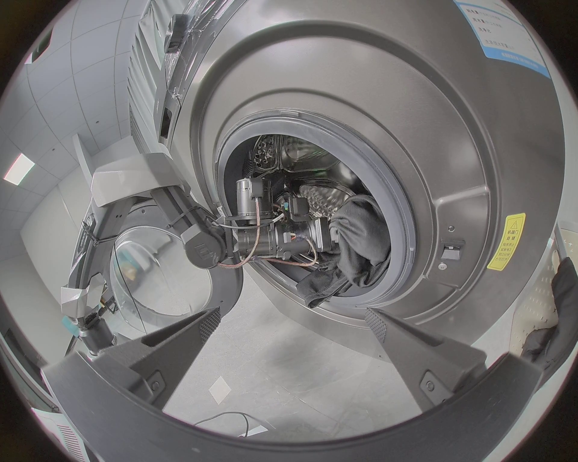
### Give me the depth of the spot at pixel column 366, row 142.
That's 8.9 centimetres.

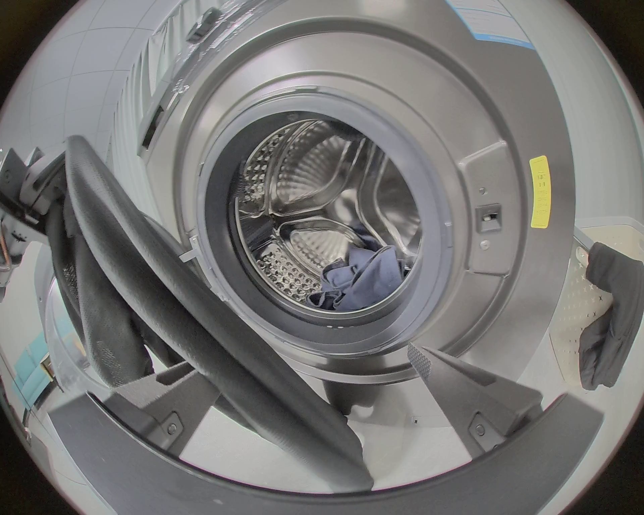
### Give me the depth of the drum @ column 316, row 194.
That's 44.6 centimetres.

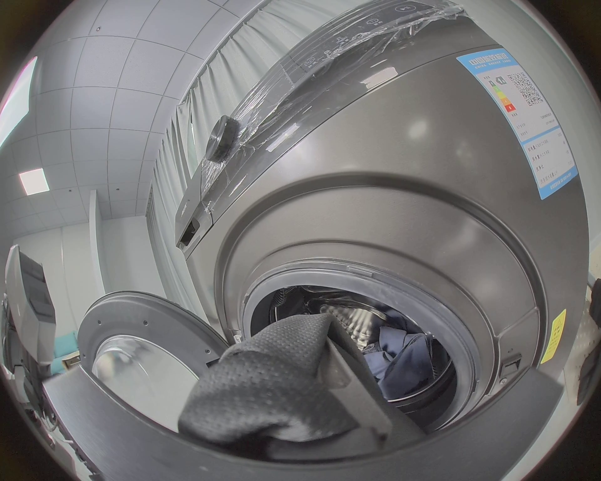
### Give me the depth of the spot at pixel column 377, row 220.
That's 11.1 centimetres.

